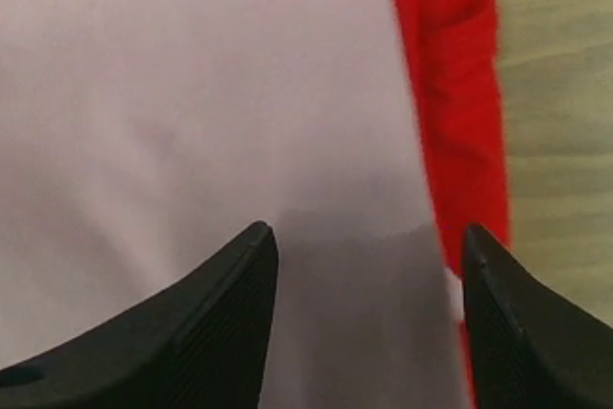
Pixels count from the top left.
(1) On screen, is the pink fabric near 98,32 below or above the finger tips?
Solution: Above.
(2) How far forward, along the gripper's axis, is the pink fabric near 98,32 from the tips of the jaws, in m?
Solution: 0.048 m.
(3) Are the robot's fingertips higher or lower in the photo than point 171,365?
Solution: Higher.
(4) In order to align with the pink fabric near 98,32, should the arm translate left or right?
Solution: Left.
